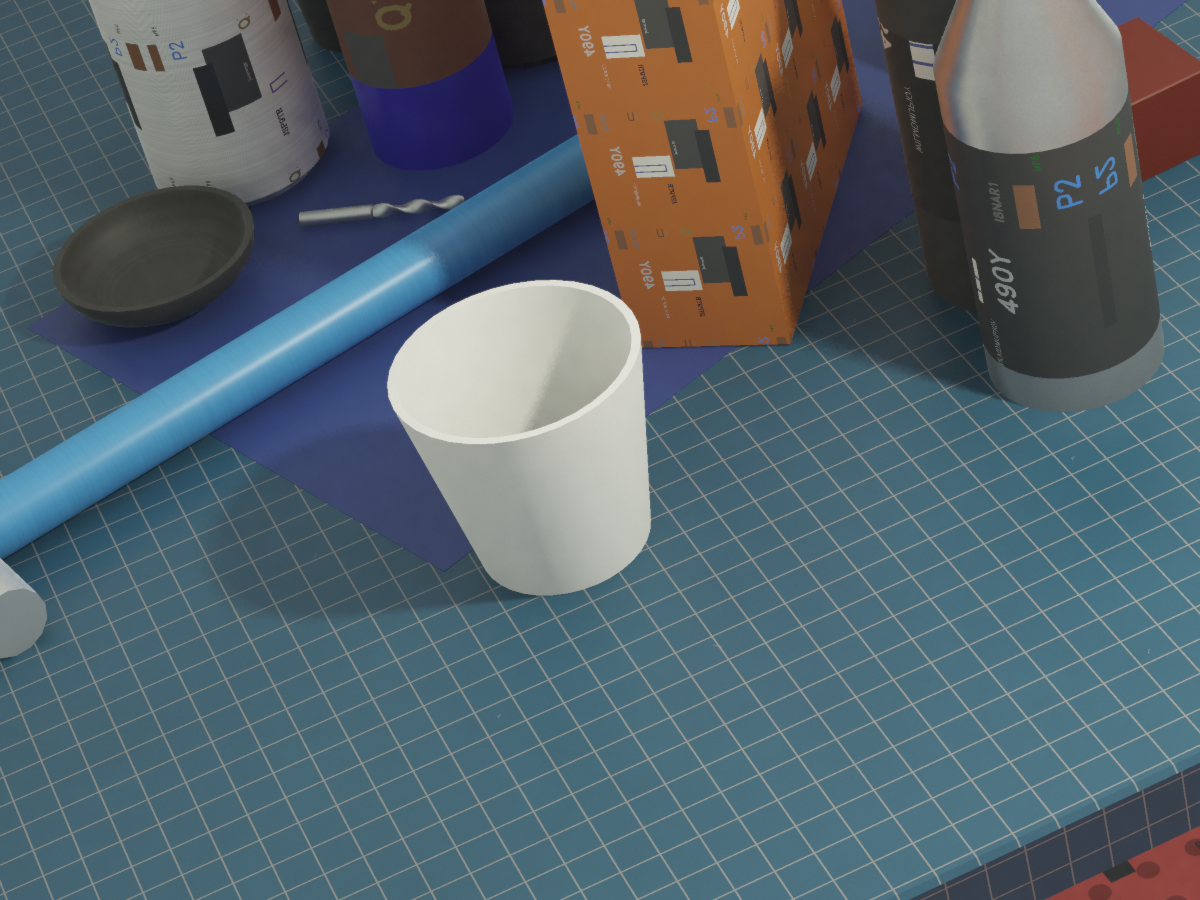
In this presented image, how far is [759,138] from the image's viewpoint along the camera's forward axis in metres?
1.167

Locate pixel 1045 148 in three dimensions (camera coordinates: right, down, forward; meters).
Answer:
(0.143, -0.097, 1.074)

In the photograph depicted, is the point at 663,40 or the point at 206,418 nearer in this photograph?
the point at 663,40

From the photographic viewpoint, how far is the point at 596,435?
3.543ft

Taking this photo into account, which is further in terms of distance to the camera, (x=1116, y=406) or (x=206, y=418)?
(x=206, y=418)

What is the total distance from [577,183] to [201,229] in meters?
0.159

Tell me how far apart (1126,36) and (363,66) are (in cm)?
29.9

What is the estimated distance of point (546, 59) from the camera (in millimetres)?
1381

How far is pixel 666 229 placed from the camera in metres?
1.182

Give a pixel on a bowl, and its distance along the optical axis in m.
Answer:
(155,256), 1.332 m

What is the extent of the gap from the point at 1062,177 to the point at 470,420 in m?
0.219

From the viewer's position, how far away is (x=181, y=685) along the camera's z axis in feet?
3.714

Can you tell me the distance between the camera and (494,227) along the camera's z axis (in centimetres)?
126.9

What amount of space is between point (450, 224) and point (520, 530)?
201 mm

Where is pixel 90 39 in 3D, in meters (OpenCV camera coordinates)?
(-0.227, -0.183, 1.487)

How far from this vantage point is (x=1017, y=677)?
41.25 inches

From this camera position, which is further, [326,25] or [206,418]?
[326,25]

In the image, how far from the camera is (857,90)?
4.283ft
